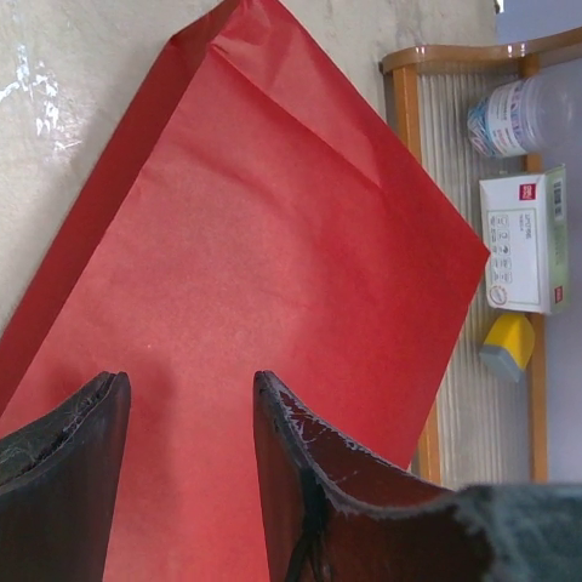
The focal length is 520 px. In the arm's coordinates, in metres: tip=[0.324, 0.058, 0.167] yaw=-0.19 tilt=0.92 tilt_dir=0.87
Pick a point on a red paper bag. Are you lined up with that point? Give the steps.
Red paper bag: pixel (266, 247)
Spot straight below the gripper: (101, 345)
Offset right in the picture ≈ 0.079 m
Offset up in the picture ≈ 0.040 m
Picture right, in the arm's axes = (cos(yaw), sin(yaw)) = (cos(-0.19), sin(-0.19)) = (0.982, -0.189)
Picture up, in the arm's axes = (-sin(yaw), cos(yaw)) = (0.189, 0.982)
Move = offset right × picture right + offset up × picture up = 0.079 × (0.982, -0.189) + 0.040 × (0.189, 0.982) = (0.085, 0.024) m
Goal = tip + move = (0.324, 0.058) + (0.085, 0.024) = (0.409, 0.082) m
Distance to move = √(0.085² + 0.024²) = 0.088 m
Lined up (within 0.02 m)? 0.088 ≥ 0.02, so no
